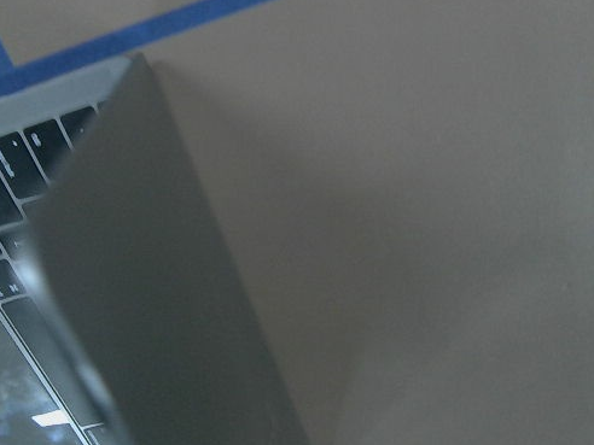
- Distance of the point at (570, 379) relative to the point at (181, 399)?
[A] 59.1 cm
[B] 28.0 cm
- [B] 28.0 cm
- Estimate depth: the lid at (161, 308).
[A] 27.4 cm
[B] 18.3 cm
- [B] 18.3 cm
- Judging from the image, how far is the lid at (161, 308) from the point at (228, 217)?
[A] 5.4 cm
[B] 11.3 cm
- [B] 11.3 cm
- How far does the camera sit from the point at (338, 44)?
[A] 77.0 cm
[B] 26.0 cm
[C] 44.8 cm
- [B] 26.0 cm
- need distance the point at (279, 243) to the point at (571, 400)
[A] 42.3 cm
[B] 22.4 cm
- [B] 22.4 cm
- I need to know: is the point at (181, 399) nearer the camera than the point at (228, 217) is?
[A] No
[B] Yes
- [B] Yes
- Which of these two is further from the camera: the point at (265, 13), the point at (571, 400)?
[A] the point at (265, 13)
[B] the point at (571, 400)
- [B] the point at (571, 400)
